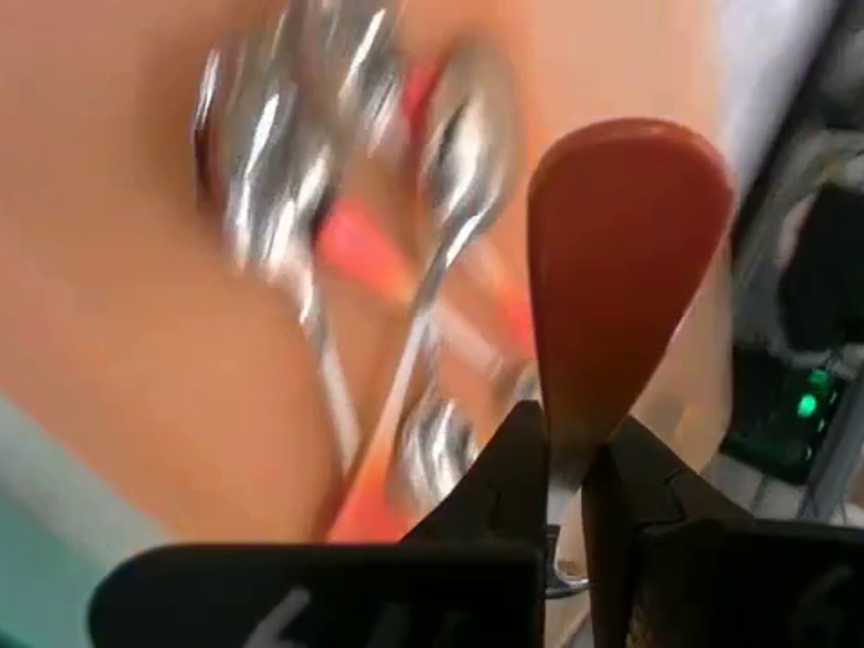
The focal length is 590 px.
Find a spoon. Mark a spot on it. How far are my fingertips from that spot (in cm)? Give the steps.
Where the fingertips would meet: pixel (547, 429), depth ≈ 10.9 cm
Spoon: pixel (267, 159), depth ≈ 14.6 cm
Forward = object depth - fingertip depth = 14.6 - 10.9 = 3.7 cm
Right of the fingertips ≈ -6.6 cm
Down from the fingertips ≈ -6.1 cm
Distance = √(forward² + right² + down²) = √(3.7² + (-6.6)² + (-6.1)²) = 9.7 cm
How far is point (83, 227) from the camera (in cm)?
13.8
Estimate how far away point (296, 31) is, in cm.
15.3
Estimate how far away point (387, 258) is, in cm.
19.1
